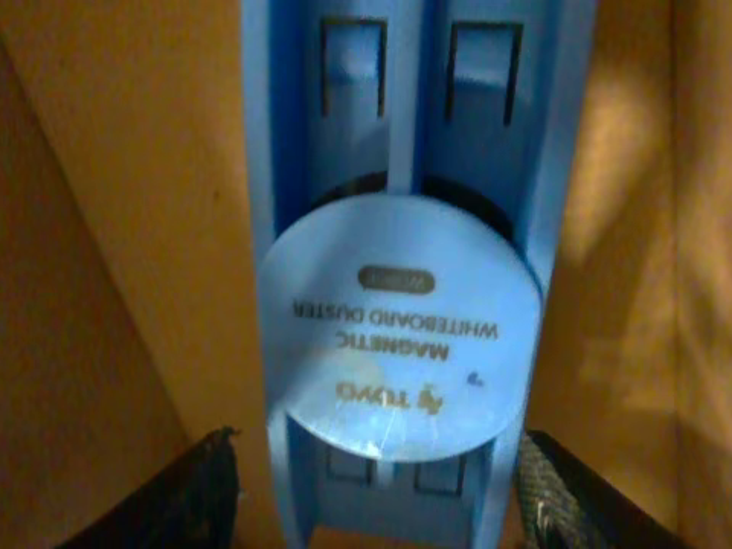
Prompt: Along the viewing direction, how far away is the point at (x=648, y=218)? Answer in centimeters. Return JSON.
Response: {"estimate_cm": 9.9}

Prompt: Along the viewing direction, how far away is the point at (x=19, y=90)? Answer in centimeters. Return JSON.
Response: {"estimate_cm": 11.1}

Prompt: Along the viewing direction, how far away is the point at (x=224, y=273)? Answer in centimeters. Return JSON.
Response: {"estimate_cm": 12.2}

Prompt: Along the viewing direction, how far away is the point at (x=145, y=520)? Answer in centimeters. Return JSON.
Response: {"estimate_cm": 6.2}

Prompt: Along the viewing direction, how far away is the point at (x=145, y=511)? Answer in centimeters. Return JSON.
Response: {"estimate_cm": 6.3}

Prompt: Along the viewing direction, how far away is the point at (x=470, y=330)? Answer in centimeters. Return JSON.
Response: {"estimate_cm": 7.2}

